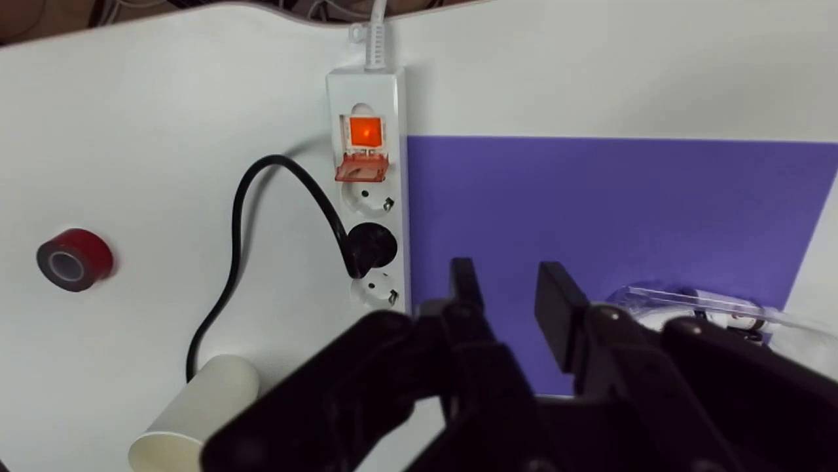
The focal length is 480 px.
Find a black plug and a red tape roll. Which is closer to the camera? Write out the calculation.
Black plug: pixel (374, 244), depth ≈ 35.9 cm
Red tape roll: pixel (74, 258), depth ≈ 41.6 cm
Comparison: 35.9 < 41.6
Answer: black plug
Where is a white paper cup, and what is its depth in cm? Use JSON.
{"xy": [210, 400], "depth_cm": 43.1}
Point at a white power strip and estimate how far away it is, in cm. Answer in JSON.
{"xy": [366, 85], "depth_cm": 31.5}
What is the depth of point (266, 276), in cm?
43.6
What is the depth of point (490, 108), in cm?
35.5
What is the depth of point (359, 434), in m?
0.105
